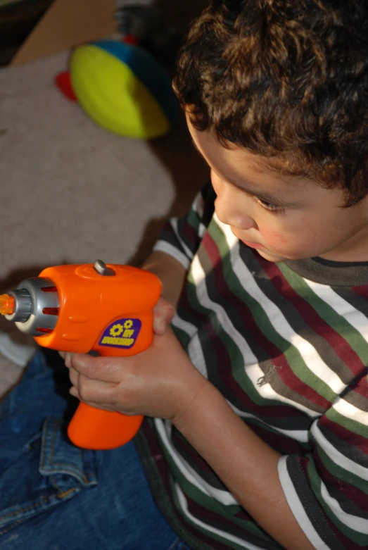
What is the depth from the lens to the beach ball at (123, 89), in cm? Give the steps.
Edges: (72, 90), (173, 91)
Actual span across the view ≈ 23.9 cm
Span in pixels = √((173 − 72)² + (91 − 90)²) = 101 px
Focal length ≈ 650 px
Depth = focal length × actual span ÷ span in pixels = 650 × 23.9 ÷ 101 = 153.8 cm
